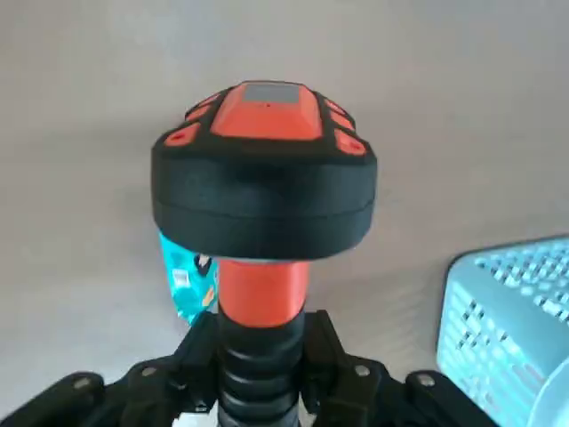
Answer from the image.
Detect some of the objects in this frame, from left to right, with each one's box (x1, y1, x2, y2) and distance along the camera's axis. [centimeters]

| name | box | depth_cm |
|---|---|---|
| light blue plastic basket | [160, 234, 218, 324] | 28.4 |
| light blue plastic basket | [437, 238, 569, 427] | 29.0 |

